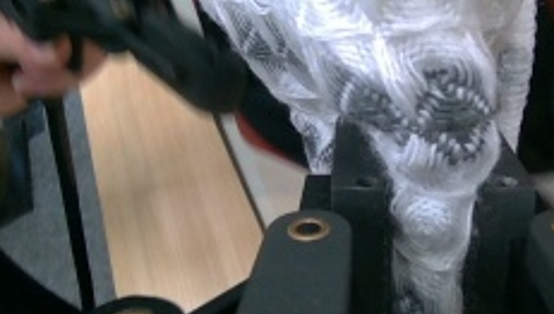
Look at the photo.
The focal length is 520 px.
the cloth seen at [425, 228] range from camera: 7.6 cm
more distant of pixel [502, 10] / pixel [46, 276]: pixel [46, 276]
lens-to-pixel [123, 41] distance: 17.9 cm
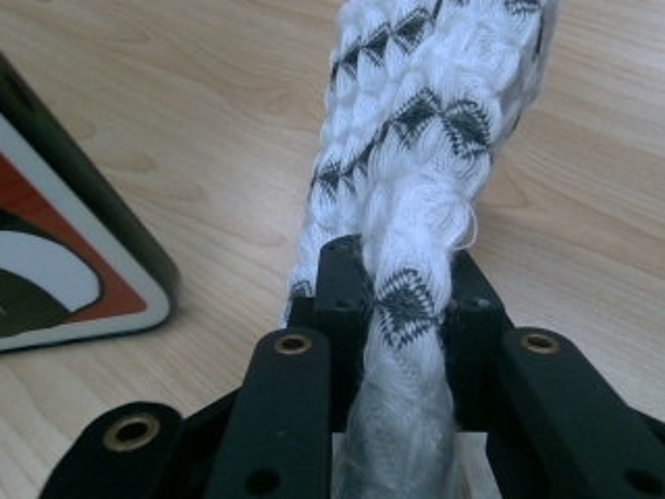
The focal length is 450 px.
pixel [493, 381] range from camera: 7.4 cm
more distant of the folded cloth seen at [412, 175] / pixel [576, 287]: pixel [576, 287]
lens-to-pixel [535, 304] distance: 15.6 cm
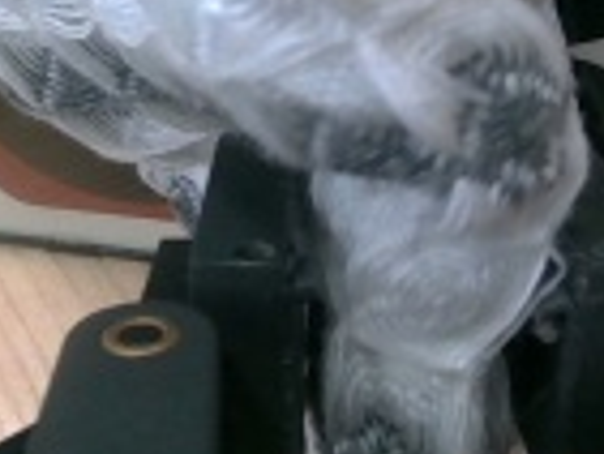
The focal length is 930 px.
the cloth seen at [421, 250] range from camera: 7.4 cm
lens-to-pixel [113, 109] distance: 9.0 cm
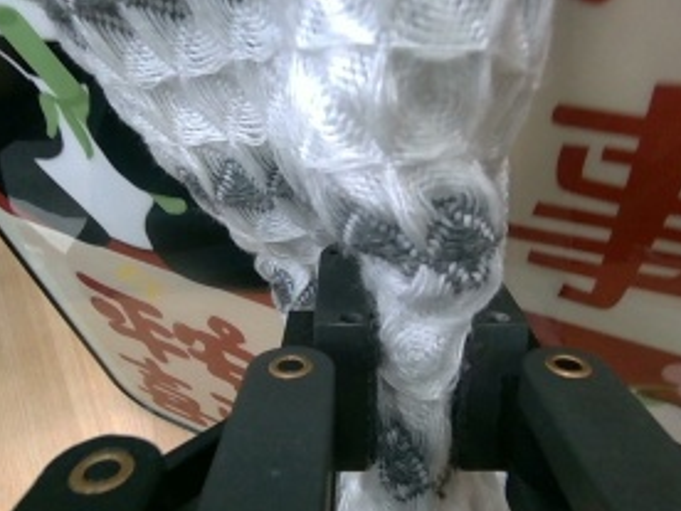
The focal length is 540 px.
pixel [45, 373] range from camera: 33.7 cm
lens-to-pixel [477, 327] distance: 7.5 cm
